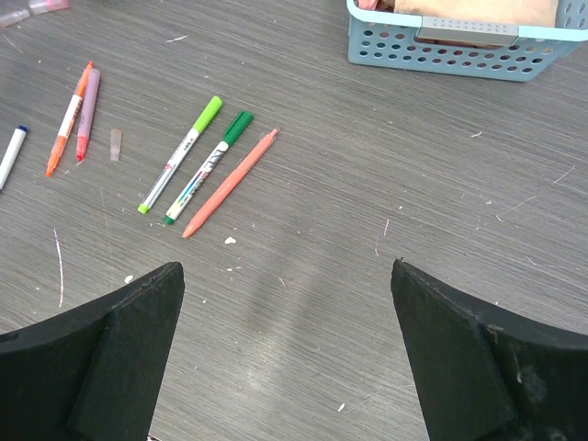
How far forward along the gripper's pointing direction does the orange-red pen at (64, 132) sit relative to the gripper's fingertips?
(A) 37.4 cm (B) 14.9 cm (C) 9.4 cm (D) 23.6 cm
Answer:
(D) 23.6 cm
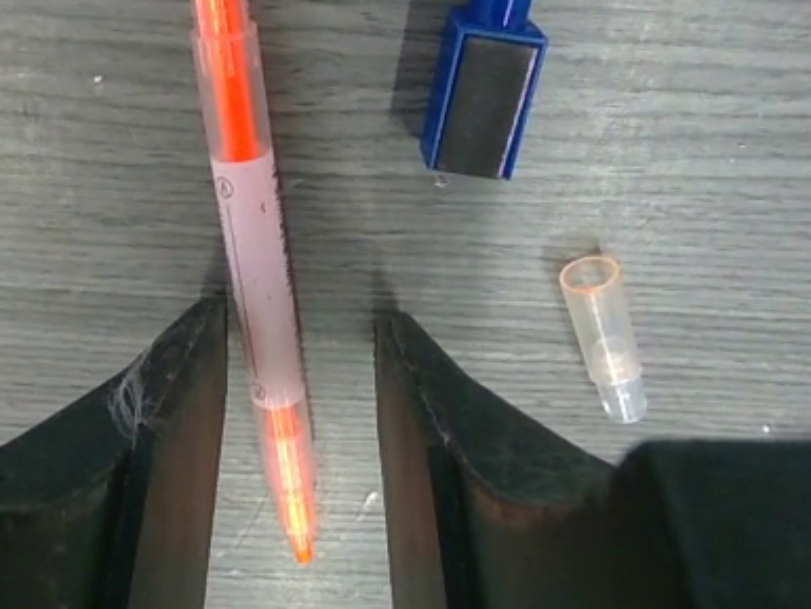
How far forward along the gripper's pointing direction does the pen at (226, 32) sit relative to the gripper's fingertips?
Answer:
1.5 cm
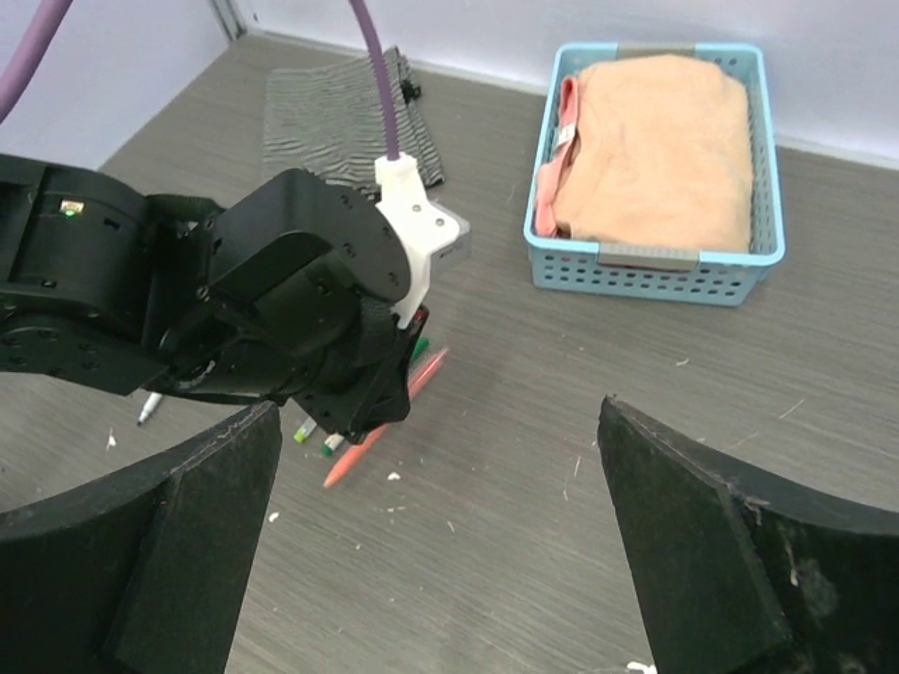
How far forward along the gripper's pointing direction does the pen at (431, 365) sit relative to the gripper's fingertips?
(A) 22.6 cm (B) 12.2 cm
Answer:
(A) 22.6 cm
